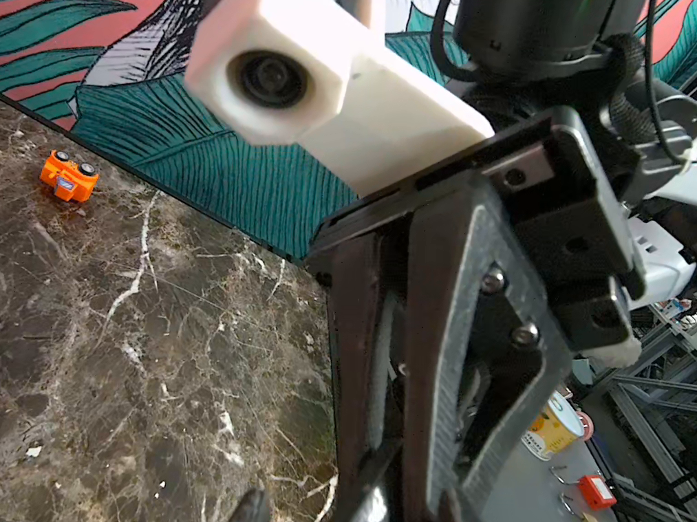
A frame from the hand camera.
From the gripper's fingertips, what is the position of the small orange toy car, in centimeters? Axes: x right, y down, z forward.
-25.3, -11.0, 32.9
